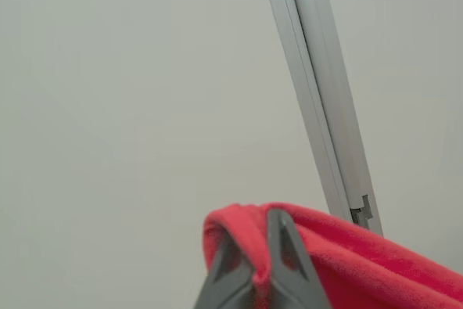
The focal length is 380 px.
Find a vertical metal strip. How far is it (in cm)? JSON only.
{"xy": [318, 98], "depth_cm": 44.0}
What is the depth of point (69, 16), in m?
0.364
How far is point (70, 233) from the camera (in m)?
0.396
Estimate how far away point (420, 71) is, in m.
0.464
